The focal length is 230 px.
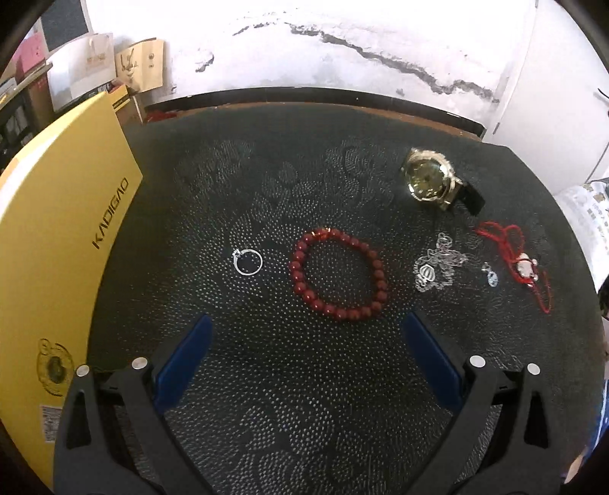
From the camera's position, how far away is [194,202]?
183 mm

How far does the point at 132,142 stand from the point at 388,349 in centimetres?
39.1

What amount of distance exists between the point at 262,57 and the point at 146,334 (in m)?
1.462

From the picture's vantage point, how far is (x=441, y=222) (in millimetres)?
184

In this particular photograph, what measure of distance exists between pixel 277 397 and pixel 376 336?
0.069 m

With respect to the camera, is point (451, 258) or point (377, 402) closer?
point (377, 402)

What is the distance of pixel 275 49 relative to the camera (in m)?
0.971

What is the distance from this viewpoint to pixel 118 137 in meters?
0.141

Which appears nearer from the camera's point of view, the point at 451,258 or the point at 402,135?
the point at 451,258

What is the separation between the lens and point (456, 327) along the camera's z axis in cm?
13.2

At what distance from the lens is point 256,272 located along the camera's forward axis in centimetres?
15.0

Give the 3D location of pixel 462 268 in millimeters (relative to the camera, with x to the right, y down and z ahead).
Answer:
(127, 18, 158)

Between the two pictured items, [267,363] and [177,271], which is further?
[177,271]

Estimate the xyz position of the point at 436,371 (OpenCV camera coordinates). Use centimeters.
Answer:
(5.1, 4.9, 7.1)

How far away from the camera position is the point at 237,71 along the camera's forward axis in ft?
3.499

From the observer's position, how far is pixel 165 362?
0.067 meters

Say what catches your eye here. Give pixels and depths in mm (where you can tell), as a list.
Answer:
- small stone [247, 261]: 155 mm
- round pendant [427, 273]: 154 mm
- silver charm [527, 264]
- dark red beaded bracelet [339, 274]
- small clear-stone pendant [491, 274]
- dark embossed tablecloth [304, 399]: 109 mm

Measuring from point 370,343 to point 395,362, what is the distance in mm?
20
